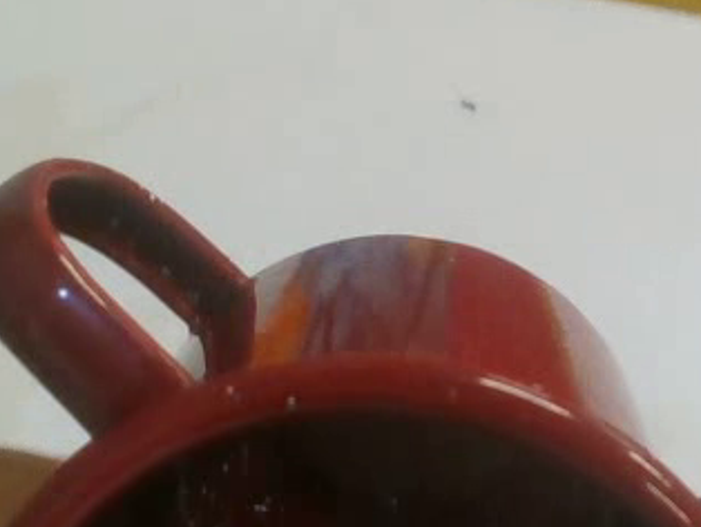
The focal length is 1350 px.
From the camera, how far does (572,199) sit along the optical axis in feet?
1.752

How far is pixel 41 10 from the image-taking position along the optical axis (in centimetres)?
61.3

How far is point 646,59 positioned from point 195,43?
0.199 metres

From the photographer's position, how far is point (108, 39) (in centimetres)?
60.0

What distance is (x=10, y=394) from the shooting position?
45.2 cm

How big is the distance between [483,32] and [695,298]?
0.590 feet

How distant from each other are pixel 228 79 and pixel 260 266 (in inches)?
4.51

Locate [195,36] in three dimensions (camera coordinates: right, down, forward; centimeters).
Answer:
(-6.7, -9.8, 60.4)

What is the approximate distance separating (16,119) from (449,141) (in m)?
0.174

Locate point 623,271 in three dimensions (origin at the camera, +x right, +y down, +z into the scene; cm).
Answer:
(10.3, 0.3, 50.5)

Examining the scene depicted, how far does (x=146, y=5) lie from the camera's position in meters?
0.619

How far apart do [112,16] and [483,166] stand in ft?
0.599

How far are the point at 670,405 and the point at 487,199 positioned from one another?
11.9 cm

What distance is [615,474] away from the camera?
13.4 centimetres

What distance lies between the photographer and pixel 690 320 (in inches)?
19.20

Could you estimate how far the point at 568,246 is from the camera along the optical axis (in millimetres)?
514

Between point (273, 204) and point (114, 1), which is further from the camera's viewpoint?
point (114, 1)

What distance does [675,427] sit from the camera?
1.478 feet

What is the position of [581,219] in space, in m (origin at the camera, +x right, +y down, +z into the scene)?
(0.090, -0.017, 0.526)
